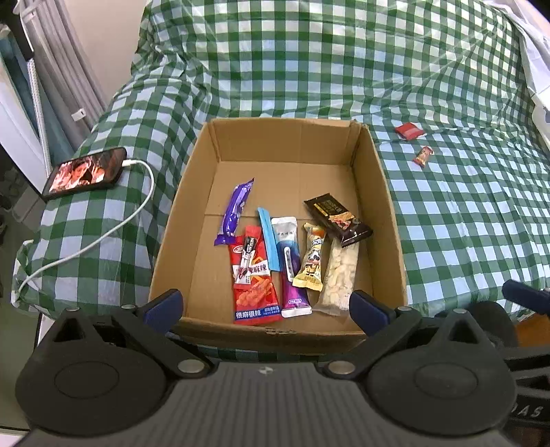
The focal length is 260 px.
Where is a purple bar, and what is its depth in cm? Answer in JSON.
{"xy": [235, 211], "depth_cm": 39.8}
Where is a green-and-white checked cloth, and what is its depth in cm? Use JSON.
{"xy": [344, 69], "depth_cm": 56.3}
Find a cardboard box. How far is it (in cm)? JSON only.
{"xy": [388, 213], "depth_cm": 29.7}
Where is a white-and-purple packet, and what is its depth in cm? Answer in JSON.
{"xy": [290, 265], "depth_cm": 35.8}
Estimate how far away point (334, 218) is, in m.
0.368
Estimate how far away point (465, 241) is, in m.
0.386
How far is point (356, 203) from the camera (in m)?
0.422
